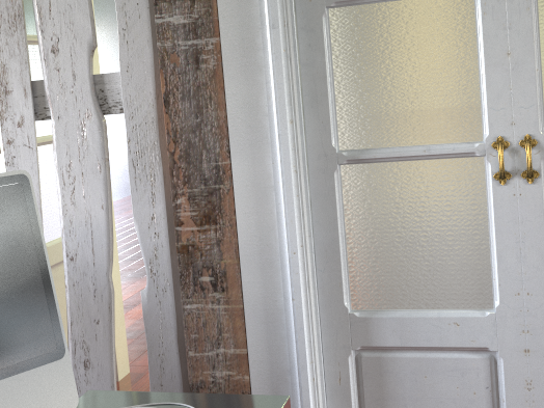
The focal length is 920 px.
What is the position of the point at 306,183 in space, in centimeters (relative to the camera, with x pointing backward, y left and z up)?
(-247, -9, 6)

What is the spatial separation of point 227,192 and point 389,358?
2.02ft

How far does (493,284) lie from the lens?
95.4 inches

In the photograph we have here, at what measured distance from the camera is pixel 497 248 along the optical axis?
2393 millimetres

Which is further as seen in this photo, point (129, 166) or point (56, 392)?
point (129, 166)

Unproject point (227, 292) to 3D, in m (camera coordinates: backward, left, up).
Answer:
(-2.53, 0.12, -0.24)

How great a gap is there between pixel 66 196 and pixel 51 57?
1.34ft

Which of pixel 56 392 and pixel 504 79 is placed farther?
pixel 504 79

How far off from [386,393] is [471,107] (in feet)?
2.60

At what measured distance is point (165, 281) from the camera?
8.59ft

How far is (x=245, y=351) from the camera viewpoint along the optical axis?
2547 millimetres

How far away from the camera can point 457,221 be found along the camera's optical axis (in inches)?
95.3

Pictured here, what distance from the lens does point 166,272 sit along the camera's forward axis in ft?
8.58

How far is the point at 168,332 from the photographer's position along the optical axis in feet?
8.67

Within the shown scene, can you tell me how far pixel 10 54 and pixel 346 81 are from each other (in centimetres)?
99

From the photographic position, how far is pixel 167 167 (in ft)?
8.45

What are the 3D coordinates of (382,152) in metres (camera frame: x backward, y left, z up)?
(-2.43, -0.28, 0.14)

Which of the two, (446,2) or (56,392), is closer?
(56,392)

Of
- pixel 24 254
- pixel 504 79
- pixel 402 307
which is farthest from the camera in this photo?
pixel 402 307

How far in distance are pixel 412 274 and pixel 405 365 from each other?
9.7 inches

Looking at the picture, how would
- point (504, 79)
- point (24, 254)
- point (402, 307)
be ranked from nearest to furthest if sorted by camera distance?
point (24, 254) → point (504, 79) → point (402, 307)

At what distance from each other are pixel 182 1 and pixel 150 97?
11.2 inches

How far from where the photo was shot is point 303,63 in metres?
2.44
